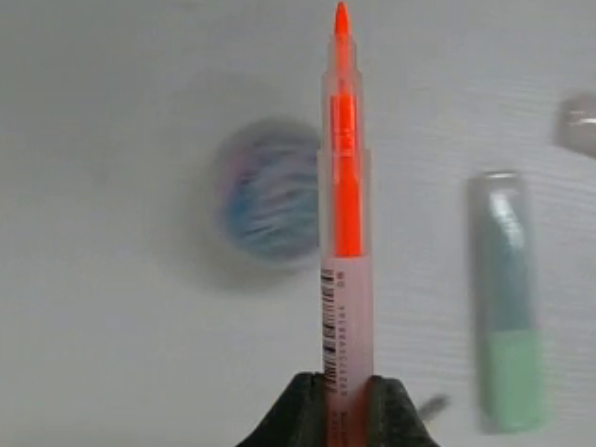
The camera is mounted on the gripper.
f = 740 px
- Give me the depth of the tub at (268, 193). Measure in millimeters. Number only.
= 301
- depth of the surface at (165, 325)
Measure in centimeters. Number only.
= 34.3
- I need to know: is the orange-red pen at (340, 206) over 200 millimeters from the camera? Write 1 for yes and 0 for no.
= 0
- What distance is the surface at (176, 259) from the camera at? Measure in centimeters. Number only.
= 34.6
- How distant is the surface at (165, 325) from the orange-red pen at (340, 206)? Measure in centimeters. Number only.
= 22.5
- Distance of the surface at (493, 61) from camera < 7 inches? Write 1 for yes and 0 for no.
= 0
